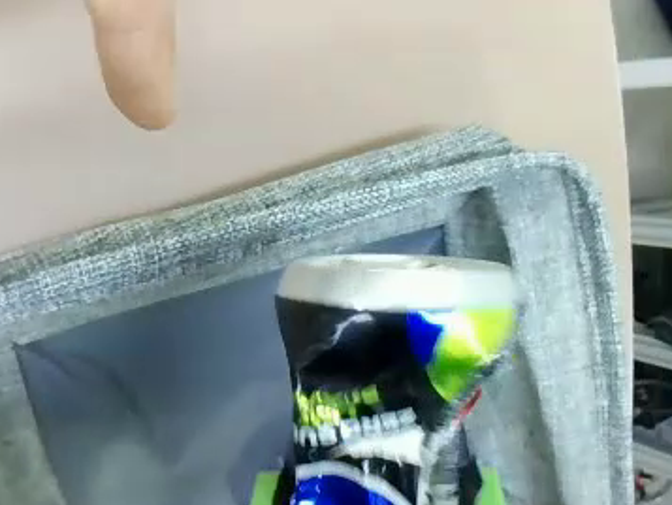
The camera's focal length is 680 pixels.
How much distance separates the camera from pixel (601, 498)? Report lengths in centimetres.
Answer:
31.6 cm.
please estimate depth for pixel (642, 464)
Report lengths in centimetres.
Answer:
148.8 cm.
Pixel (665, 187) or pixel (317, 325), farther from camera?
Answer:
Pixel (665, 187).
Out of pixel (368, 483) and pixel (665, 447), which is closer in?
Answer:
Pixel (368, 483).
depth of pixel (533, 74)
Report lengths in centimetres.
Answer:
37.4 cm.
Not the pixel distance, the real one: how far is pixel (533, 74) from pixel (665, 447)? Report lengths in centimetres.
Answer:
140.0 cm.
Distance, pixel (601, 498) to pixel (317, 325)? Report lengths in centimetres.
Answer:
26.2 cm.
